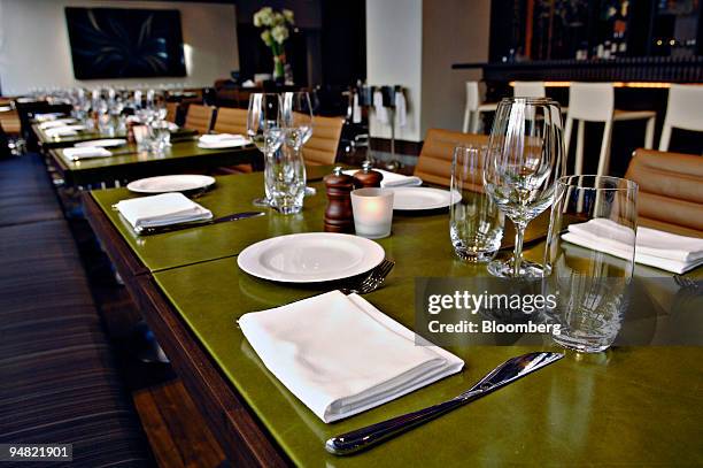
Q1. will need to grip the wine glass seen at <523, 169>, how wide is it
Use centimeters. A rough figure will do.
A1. 9 centimeters.

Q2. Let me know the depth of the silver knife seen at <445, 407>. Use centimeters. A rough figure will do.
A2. 70 centimeters.

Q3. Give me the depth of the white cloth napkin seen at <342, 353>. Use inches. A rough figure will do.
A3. 30 inches.

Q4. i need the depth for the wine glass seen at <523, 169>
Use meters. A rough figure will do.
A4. 0.90 meters.

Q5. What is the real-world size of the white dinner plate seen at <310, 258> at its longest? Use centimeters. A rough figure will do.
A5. 18 centimeters.

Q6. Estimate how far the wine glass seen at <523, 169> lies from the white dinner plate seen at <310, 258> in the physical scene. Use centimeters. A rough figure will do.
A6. 28 centimeters.

